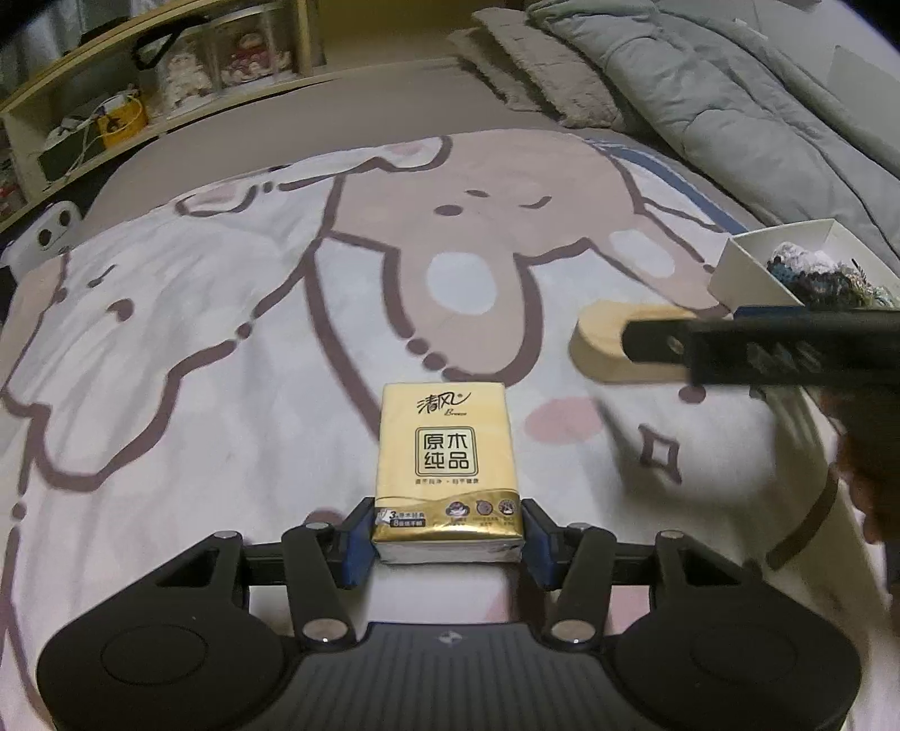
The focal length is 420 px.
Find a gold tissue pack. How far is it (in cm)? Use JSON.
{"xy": [445, 491], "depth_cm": 13.6}
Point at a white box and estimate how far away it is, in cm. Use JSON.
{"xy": [738, 283], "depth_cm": 24.4}
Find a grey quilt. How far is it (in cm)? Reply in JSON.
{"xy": [742, 112], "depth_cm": 39.7}
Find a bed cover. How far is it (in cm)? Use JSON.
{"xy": [198, 366], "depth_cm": 21.3}
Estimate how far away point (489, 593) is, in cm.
15.0
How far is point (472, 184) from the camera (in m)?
0.349
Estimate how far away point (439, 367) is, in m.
0.217
